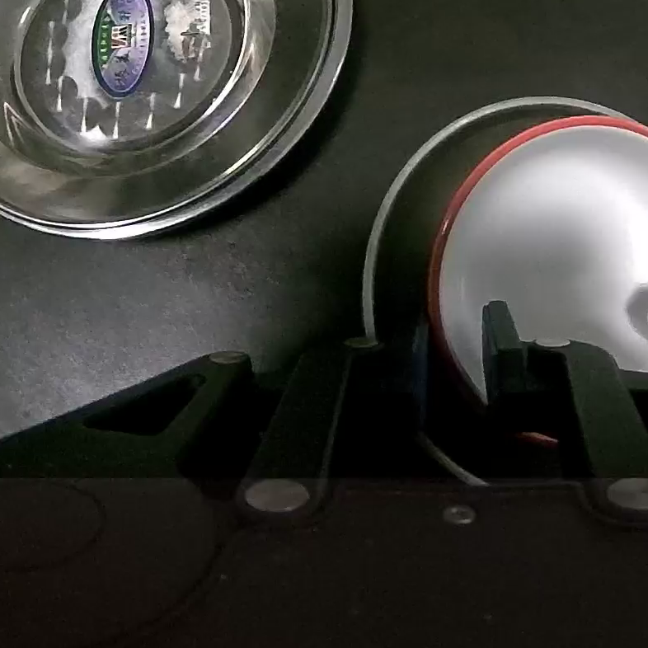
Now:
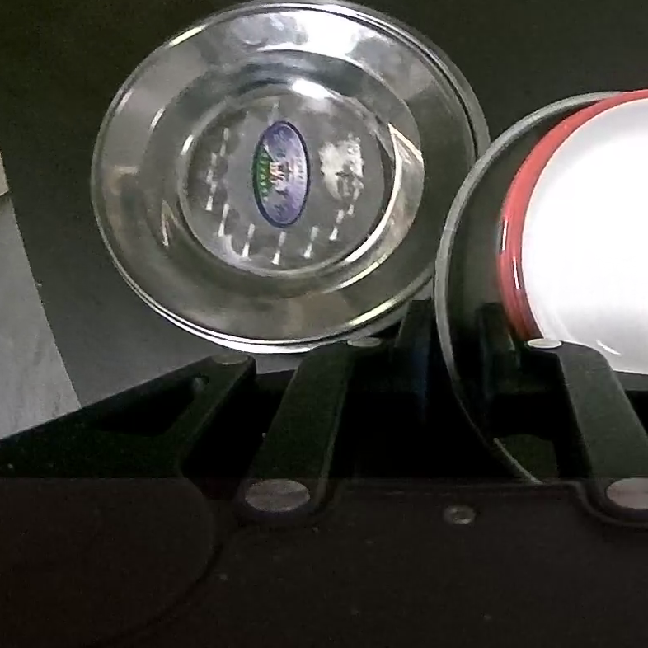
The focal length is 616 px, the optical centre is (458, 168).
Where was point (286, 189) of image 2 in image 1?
[127, 54]
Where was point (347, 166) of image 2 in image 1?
[194, 25]
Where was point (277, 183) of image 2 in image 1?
[118, 48]
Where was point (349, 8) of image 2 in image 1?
out of view
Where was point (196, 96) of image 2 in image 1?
out of view
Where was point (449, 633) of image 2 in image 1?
on the gripper
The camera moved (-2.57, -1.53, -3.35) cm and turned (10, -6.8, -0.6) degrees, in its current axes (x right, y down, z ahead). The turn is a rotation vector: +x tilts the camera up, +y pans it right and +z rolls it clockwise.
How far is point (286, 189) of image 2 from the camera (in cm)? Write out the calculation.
In image 1: (127, 54)
Lens distortion: too large to triangulate
Depth by eye ≈ 26.1 cm
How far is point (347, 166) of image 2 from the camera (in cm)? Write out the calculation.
In image 1: (194, 25)
Lens distortion: too large to triangulate
Depth by eye ≈ 27.2 cm
